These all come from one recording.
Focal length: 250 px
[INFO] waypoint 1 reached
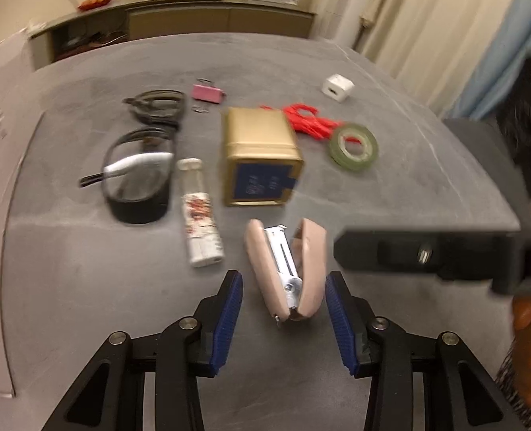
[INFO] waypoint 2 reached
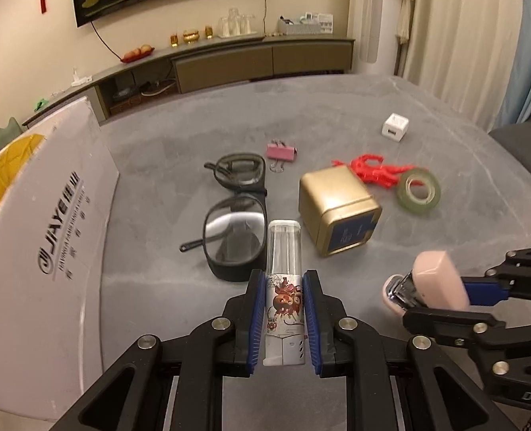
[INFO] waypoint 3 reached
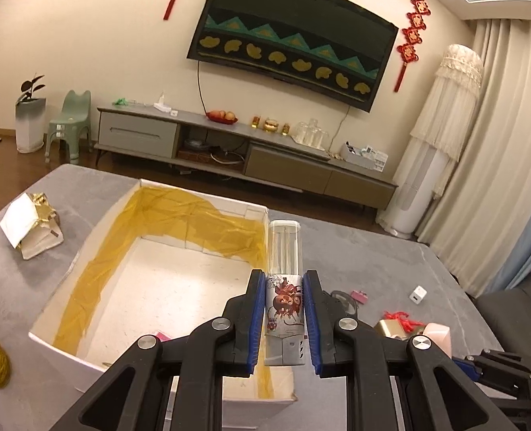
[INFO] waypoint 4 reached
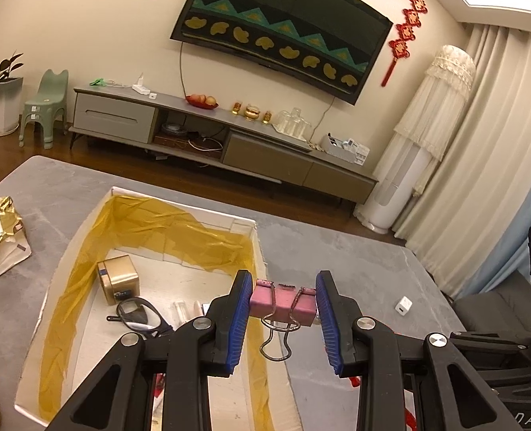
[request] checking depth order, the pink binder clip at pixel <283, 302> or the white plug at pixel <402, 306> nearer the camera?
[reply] the pink binder clip
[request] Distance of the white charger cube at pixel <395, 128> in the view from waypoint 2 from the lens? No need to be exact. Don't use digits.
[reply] twenty-nine centimetres
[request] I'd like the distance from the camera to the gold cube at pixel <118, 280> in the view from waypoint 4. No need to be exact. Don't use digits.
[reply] twenty-seven centimetres
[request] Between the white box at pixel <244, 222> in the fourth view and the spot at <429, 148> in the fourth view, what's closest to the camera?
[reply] the white box at pixel <244, 222> in the fourth view
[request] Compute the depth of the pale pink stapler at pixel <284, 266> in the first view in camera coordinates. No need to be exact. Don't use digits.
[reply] twelve centimetres
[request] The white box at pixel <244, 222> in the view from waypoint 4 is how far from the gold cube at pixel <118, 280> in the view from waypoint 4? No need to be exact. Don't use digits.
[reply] twenty centimetres
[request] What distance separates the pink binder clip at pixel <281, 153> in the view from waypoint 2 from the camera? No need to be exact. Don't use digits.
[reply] twenty-seven centimetres
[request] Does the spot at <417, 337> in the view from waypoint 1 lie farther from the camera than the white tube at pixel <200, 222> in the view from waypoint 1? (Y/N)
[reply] N
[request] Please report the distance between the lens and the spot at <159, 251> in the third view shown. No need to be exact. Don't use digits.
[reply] forty-one centimetres
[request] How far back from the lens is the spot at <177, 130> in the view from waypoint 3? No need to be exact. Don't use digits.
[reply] one hundred forty-three centimetres
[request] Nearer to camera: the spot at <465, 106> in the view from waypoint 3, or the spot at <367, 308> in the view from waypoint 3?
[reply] the spot at <367, 308> in the view from waypoint 3
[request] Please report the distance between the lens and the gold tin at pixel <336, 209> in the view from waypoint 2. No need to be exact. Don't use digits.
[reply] sixteen centimetres
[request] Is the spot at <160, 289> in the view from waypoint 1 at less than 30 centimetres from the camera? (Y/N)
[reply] Y
